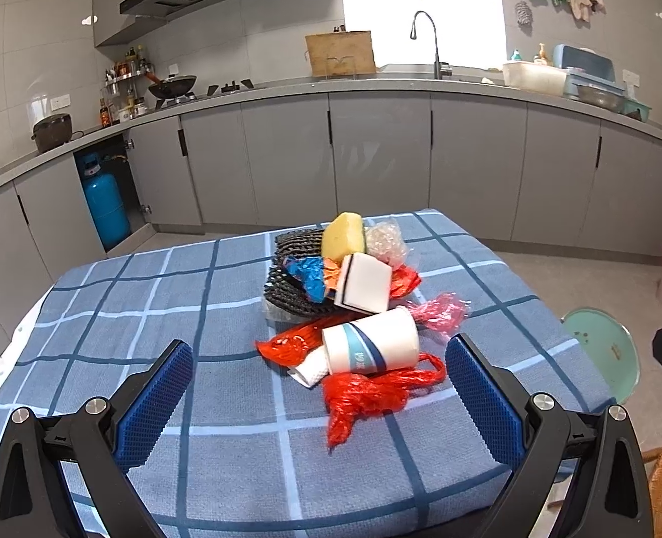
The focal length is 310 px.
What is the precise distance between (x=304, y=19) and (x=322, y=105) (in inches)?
32.07

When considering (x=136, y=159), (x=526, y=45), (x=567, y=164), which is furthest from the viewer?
(x=136, y=159)

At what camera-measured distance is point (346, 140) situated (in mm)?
1259

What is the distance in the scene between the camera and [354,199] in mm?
1408

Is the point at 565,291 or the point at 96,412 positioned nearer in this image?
the point at 96,412

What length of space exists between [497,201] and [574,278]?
54.7 cm

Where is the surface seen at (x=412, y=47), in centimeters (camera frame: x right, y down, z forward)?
(48.3, -124.2, 139.4)

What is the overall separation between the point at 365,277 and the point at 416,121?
105.8 cm

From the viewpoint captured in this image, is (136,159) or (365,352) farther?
(136,159)

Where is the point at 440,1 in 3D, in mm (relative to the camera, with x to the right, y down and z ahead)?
(647, -1487, 1181)

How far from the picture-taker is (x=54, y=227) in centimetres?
108.6

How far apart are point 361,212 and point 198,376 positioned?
121.1 centimetres

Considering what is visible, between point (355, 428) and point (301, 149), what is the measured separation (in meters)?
1.27

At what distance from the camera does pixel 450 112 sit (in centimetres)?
107.8

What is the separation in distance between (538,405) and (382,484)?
0.22 meters

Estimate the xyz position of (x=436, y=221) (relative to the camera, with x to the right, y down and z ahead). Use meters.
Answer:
(0.222, -0.097, 0.624)

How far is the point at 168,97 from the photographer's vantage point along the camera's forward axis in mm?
1485

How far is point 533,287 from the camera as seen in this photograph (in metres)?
1.14

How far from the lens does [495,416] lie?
74mm

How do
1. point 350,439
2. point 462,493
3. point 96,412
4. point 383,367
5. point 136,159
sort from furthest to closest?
1. point 136,159
2. point 383,367
3. point 350,439
4. point 462,493
5. point 96,412

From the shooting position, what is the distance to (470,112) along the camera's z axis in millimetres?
1054

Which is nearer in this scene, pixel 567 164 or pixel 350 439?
pixel 350 439

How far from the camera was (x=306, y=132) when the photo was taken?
4.184ft
